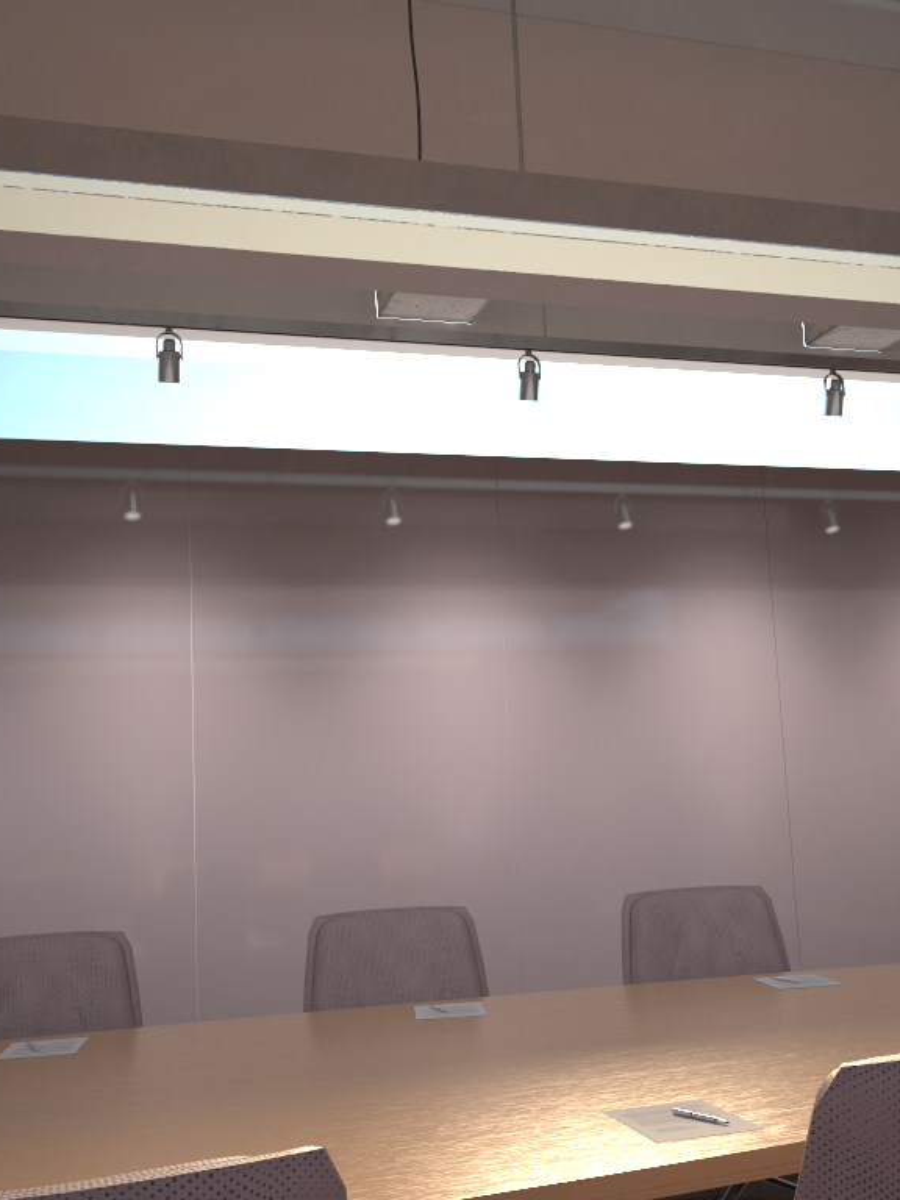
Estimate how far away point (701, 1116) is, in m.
2.075
